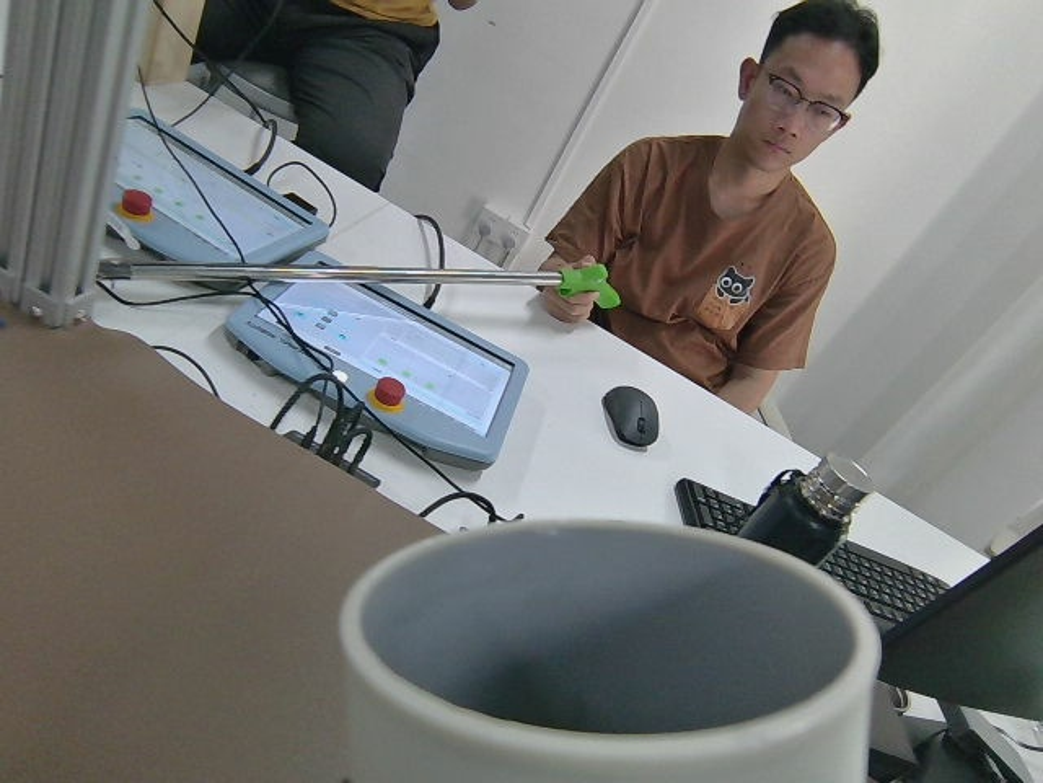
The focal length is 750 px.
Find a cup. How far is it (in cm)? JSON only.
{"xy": [523, 651], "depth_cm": 15.9}
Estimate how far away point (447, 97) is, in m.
2.288
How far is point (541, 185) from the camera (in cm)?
235.5
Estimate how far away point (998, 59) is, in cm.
195.0
